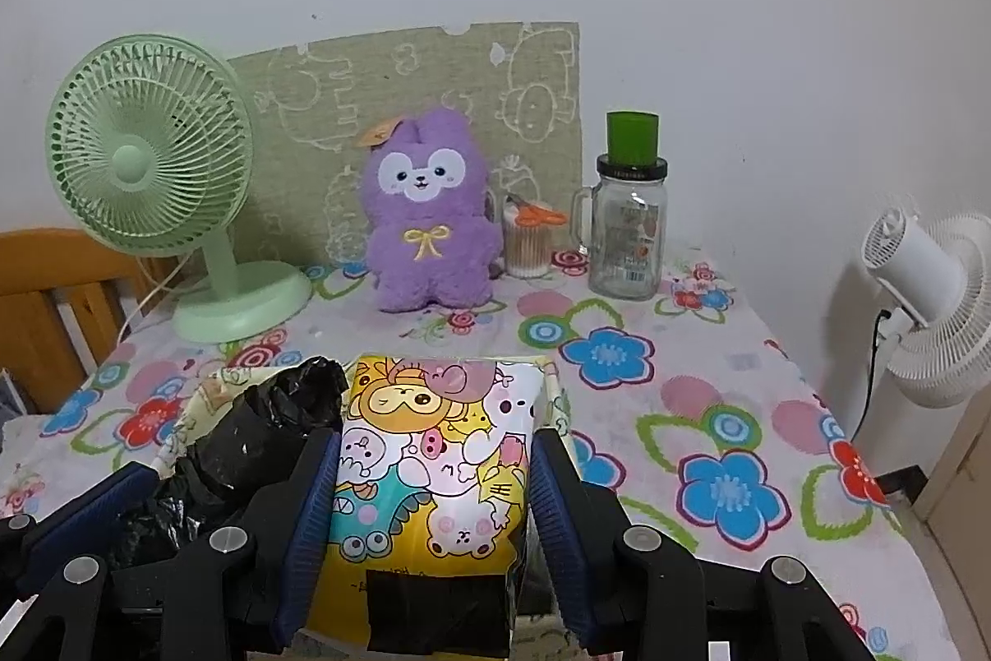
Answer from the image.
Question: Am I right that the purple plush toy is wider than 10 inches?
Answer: no

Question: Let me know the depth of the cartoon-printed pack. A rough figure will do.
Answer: 4 inches

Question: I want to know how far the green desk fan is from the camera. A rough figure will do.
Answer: 14 inches

